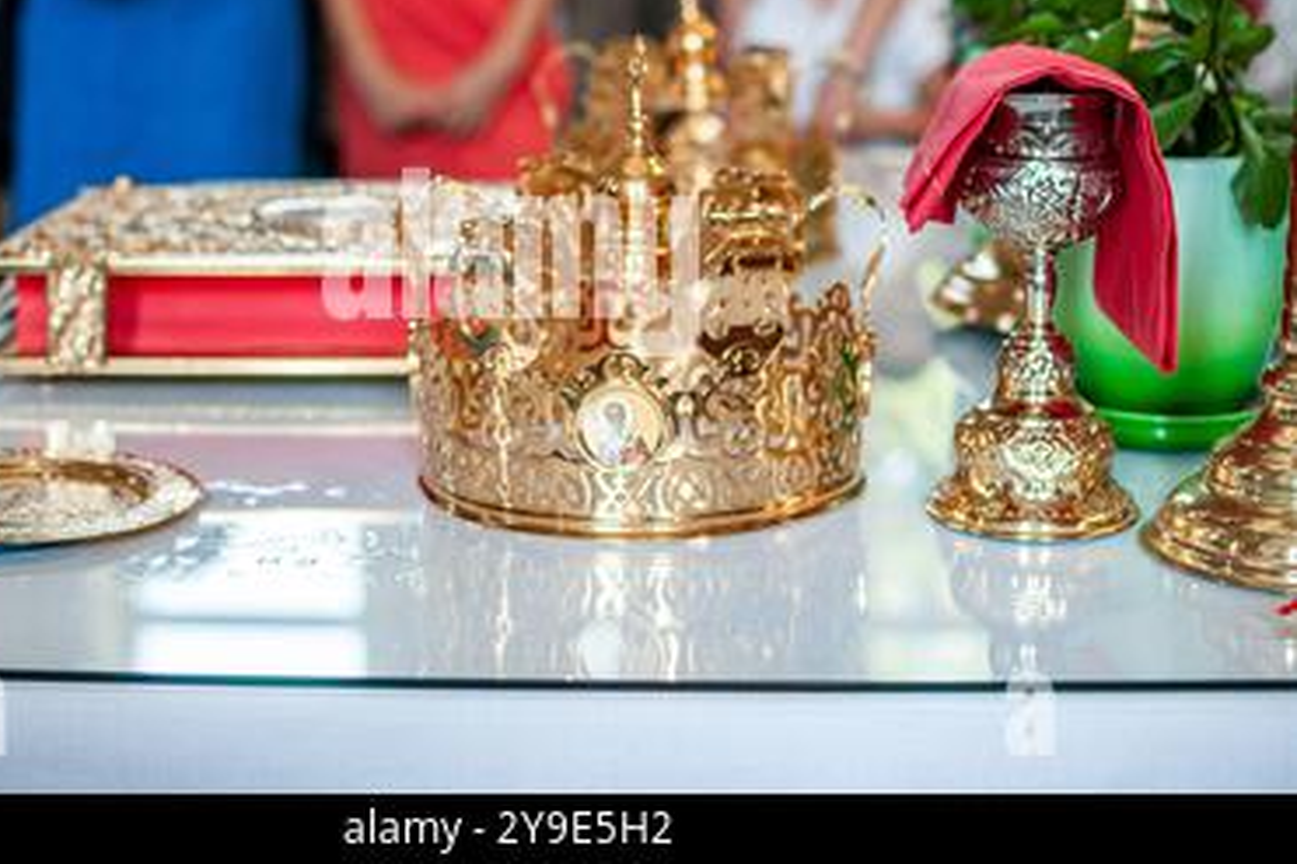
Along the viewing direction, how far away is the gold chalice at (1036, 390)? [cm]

166.4

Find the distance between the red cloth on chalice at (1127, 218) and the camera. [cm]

167.8

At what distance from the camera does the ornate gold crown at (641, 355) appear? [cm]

168.6

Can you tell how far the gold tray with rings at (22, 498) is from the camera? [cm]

171.5

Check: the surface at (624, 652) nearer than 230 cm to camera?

Yes.

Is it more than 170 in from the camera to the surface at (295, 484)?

No.

